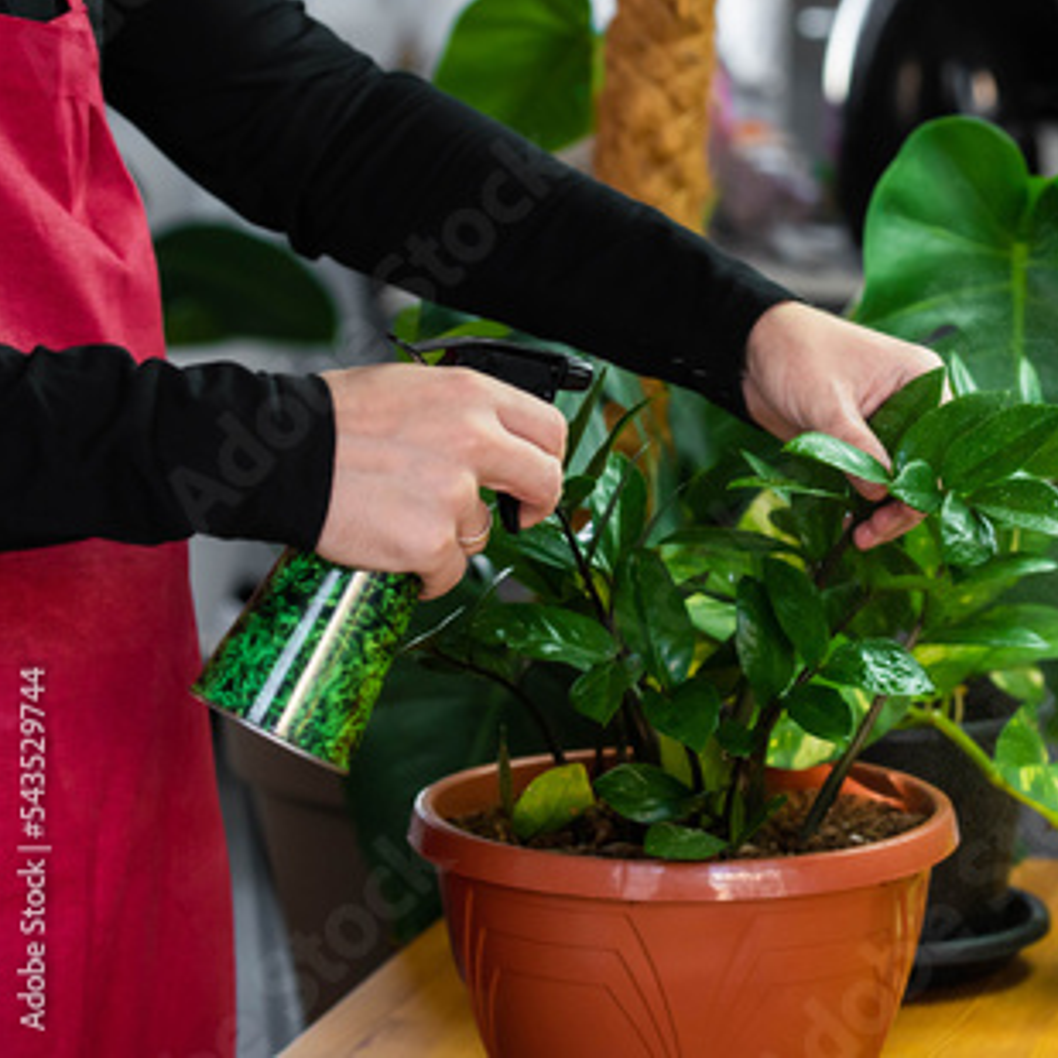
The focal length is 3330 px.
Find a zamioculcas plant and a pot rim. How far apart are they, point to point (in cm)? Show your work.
Zamioculcas plant: pixel (765, 611), depth ≈ 142.9 cm
Pot rim: pixel (679, 878), depth ≈ 139.4 cm
Difference in the image plane ≈ 11.6 cm
Depth difference = 142.9 − 139.4 = 3.5 cm
Straight-line distance = √(difference in the image plane² + depth difference²) = √(11.6² + 3.5²) = 12.1 cm
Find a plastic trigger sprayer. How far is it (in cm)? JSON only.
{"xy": [347, 611], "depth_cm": 138.8}
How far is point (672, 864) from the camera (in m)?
1.403
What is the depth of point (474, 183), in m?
1.605
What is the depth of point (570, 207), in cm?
160.3
